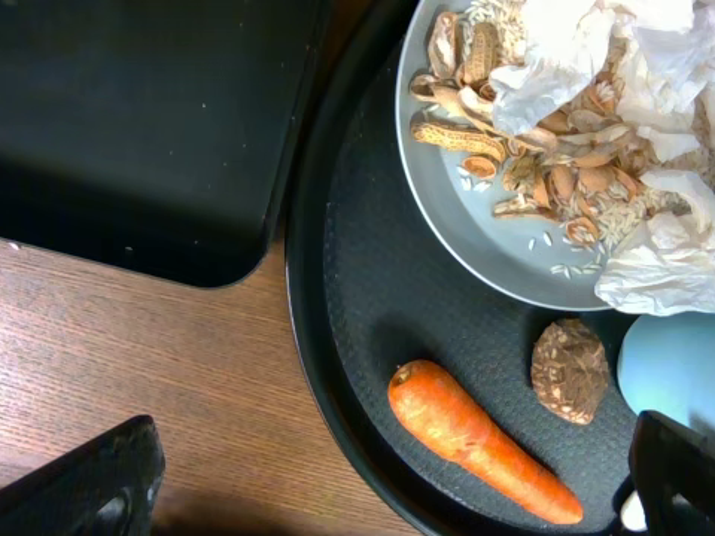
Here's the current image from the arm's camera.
please estimate depth for pixel (x=458, y=204)
Measure in inches. Approx. 9.1 inches
camera to pixel (x=659, y=295) distance pls
Measure in inches. Approx. 8.2 inches
Measure pixel (x=26, y=106) to pixel (x=659, y=295), straight line. Measure in inches. Approx. 11.7 inches
